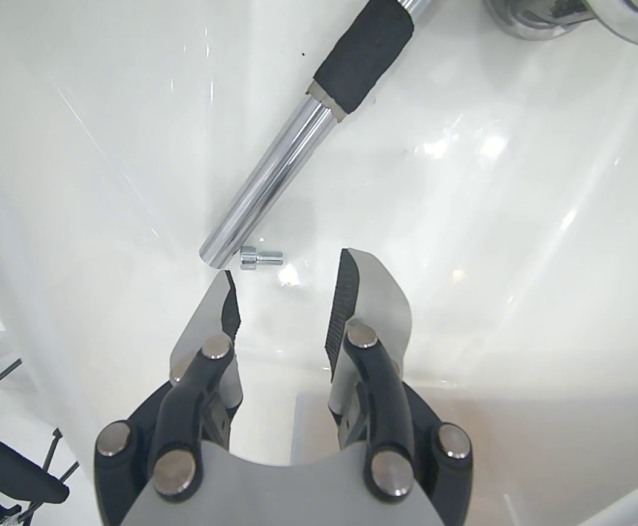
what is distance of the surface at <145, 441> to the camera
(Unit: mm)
67
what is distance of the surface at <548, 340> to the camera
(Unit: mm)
187
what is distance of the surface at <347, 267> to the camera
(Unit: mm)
111
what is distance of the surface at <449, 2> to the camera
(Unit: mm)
100
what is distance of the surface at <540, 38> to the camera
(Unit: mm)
103
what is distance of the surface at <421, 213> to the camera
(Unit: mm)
145
